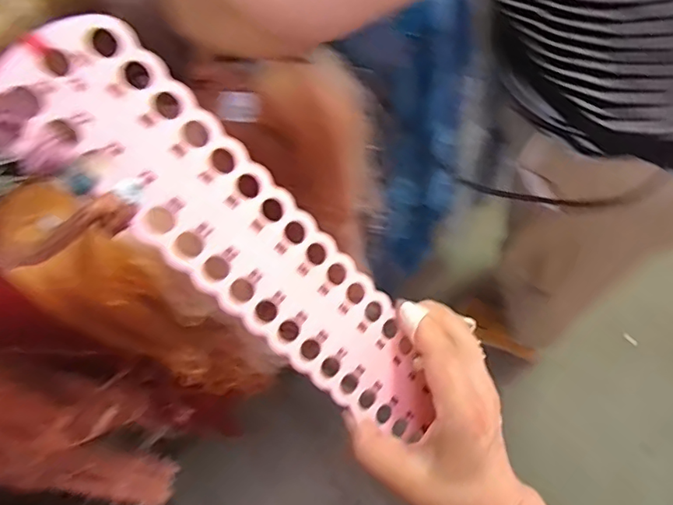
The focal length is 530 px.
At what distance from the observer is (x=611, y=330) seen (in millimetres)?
1678

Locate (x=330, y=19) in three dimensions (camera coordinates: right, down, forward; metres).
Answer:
(-0.002, -0.136, 0.309)

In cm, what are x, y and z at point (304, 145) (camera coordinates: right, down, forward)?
(-2.6, -9.7, 49.1)

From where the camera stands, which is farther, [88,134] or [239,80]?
[239,80]

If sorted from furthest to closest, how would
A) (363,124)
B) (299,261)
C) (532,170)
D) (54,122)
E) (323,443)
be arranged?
(323,443) > (532,170) > (363,124) > (299,261) > (54,122)

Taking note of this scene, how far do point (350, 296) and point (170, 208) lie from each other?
99 millimetres

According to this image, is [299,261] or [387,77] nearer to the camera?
[299,261]

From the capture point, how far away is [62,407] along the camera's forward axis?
0.482m

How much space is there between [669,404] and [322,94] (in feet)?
4.341

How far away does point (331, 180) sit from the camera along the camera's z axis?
20.64 inches

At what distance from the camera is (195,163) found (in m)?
0.247

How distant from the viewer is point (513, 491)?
0.914 ft

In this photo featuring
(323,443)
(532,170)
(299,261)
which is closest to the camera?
(299,261)

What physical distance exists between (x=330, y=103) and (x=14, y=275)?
0.879 feet

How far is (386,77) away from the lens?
561 millimetres

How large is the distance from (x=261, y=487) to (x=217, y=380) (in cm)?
64.1

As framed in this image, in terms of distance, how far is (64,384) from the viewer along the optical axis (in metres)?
0.476

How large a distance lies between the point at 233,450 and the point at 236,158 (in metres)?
1.132

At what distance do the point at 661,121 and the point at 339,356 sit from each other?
0.369 m

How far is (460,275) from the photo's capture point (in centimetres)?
130.5

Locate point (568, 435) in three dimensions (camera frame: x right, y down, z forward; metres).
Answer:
(0.467, 0.369, 1.015)

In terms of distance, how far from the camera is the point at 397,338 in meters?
0.303

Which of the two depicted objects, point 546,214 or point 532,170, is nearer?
point 532,170
